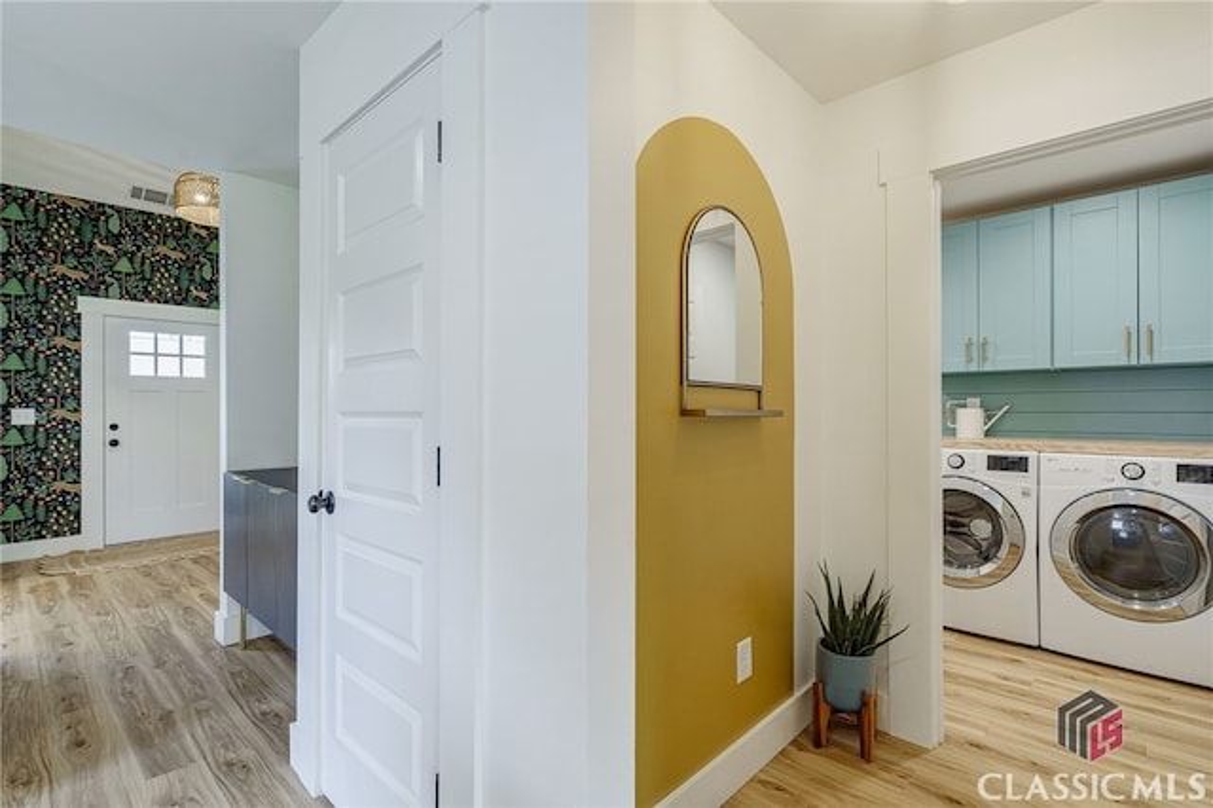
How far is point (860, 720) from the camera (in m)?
1.971
